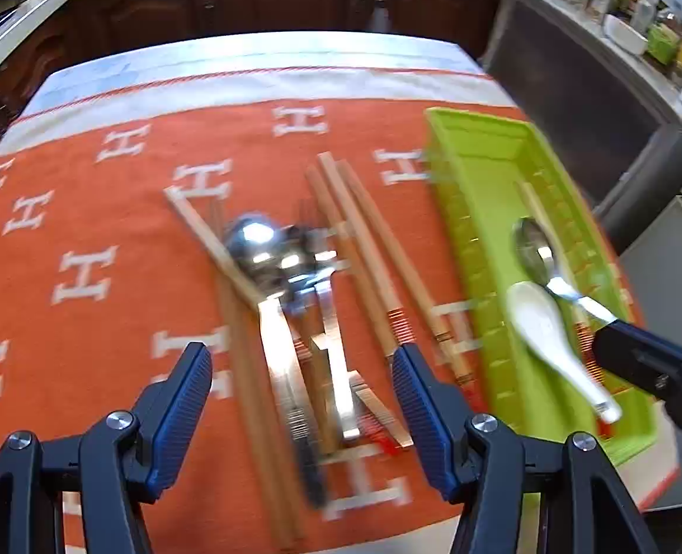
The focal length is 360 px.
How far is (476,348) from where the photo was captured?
0.748 feet

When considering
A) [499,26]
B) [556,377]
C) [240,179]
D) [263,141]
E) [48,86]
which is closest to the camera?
[556,377]

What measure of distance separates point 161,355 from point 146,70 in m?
0.380

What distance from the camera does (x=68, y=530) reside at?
0.424 ft

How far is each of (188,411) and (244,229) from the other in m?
0.169

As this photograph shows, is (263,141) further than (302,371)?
Yes

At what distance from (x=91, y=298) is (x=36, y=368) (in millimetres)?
67

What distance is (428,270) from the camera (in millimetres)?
254

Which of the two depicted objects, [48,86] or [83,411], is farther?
[48,86]

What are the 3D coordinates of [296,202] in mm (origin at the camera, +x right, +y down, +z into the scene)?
(-33, -56, 270)

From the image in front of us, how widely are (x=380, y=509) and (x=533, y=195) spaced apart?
289 mm

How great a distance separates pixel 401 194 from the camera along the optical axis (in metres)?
0.288

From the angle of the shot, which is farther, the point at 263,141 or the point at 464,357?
the point at 263,141

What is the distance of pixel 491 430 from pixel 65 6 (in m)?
0.954

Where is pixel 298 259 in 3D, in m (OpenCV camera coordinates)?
(-0.028, -0.011, 0.234)

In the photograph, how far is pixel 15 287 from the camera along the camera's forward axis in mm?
198

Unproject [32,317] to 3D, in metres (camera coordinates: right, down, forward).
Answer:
(-0.221, 0.033, 0.192)

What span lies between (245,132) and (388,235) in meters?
0.164

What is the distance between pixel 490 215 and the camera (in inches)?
11.34

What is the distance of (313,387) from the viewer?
0.196 meters

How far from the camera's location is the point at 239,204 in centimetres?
26.3

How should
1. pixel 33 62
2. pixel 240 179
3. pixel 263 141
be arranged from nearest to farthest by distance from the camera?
pixel 240 179 < pixel 263 141 < pixel 33 62

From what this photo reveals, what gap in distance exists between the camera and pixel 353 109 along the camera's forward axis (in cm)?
34.2
